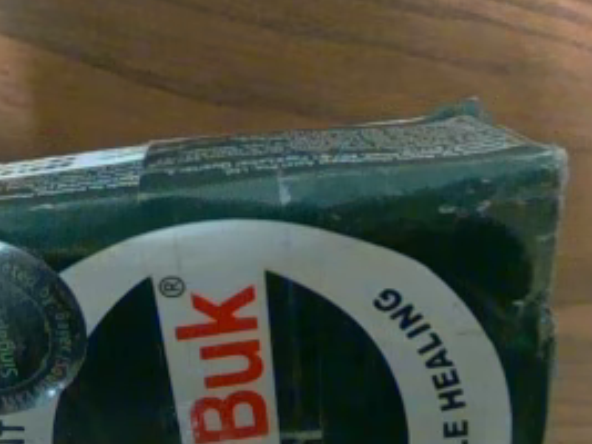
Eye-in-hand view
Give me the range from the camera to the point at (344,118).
0.157 metres
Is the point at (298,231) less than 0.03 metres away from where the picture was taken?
Nope
